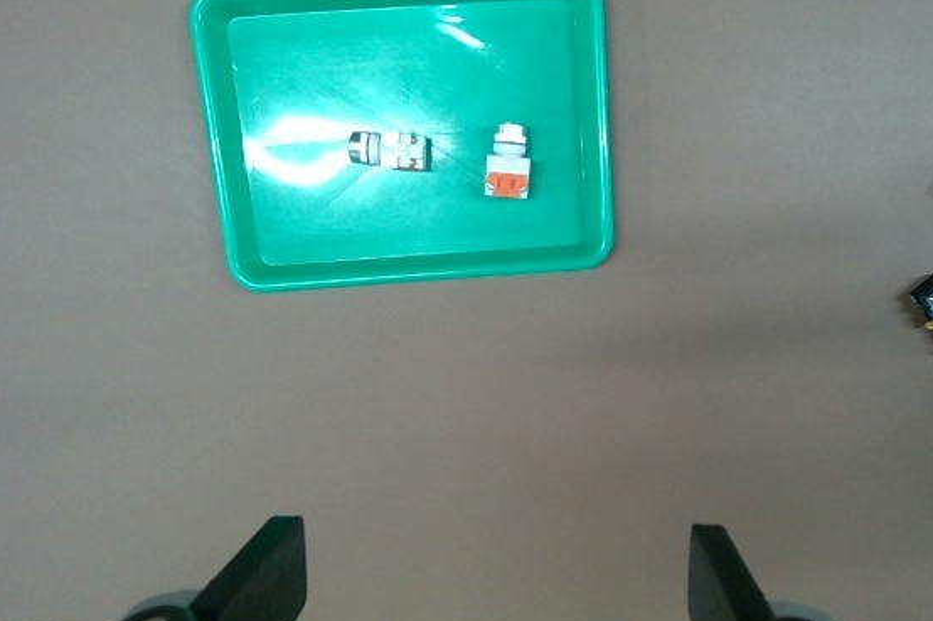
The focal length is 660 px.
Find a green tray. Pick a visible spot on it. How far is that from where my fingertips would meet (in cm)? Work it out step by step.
Where the fingertips would meet: pixel (498, 561), depth ≈ 16.4 cm
Green tray: pixel (445, 56), depth ≈ 56.0 cm
Ahead = object depth − fingertip depth = 56.0 − 16.4 = 39.6 cm
Right of the fingertips ≈ -7.0 cm
Down from the fingertips ≈ -28.5 cm
Straight-line distance = √(ahead² + right² + down²) = √(39.6² + (-7.0)² + (-28.5)²) = 49.3 cm
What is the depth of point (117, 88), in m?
0.549
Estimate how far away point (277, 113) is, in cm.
56.1
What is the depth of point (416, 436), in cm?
62.5
